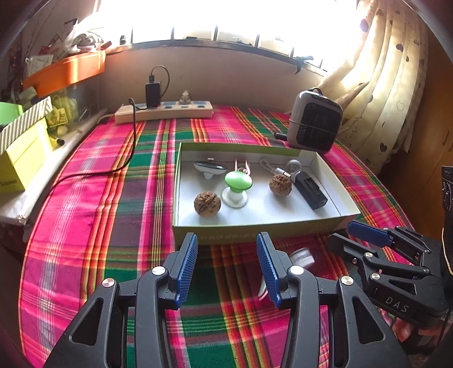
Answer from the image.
- Considering the gripper fingers open to 14 millimeters, is the walnut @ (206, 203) narrow enough to fit between them? Answer yes or no.
= no
- Taking the walnut as the fixed target, in which direction, right or left, must the shallow box @ (286, 216) travel within the frame?
= left
